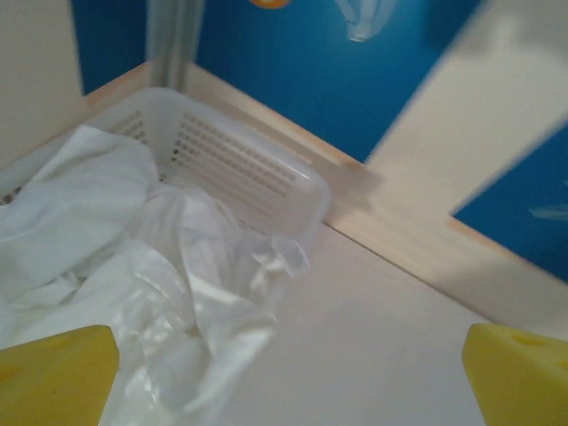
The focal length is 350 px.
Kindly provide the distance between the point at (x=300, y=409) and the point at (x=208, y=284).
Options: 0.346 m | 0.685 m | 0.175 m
0.175 m
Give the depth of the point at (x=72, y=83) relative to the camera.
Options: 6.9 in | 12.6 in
12.6 in
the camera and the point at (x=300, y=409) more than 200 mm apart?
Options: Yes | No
Yes
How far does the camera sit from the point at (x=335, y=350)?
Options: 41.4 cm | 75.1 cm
41.4 cm
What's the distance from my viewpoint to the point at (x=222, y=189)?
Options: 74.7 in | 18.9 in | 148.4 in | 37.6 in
18.9 in
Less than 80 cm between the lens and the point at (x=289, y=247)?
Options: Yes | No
Yes
